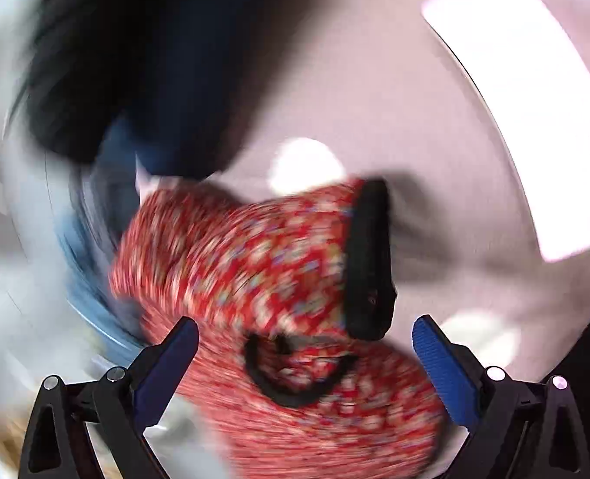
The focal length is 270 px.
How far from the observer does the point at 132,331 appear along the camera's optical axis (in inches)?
50.30

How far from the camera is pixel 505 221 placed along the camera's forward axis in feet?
0.435

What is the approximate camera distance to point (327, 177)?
0.211 m

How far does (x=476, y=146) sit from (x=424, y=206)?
5.7cm

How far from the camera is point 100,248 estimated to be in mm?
842

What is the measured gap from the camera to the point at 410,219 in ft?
0.587

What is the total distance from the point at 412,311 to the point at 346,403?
9.6cm

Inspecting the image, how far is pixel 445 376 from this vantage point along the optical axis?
0.238 ft

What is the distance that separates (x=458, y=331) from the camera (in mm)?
178

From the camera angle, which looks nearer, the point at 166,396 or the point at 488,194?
the point at 166,396

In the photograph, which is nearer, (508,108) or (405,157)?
(508,108)

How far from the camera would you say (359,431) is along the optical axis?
18.8cm

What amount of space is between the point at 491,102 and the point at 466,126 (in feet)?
0.083

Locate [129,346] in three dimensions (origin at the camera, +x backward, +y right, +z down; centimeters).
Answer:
(-122.6, -95.7, 60.8)

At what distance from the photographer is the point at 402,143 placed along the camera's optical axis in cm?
16.5

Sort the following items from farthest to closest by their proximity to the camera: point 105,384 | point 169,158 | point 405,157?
point 169,158 > point 405,157 > point 105,384

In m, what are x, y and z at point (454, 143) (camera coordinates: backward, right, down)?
(-0.141, 0.102, -0.063)

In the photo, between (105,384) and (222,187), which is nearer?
(105,384)

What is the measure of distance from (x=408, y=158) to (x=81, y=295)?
190.3 cm

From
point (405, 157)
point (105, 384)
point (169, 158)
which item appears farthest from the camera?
point (169, 158)

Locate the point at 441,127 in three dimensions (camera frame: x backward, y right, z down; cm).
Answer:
(-14.3, 9.4, -7.3)

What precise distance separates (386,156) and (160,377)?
183 mm

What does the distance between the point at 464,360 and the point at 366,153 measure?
0.509 feet
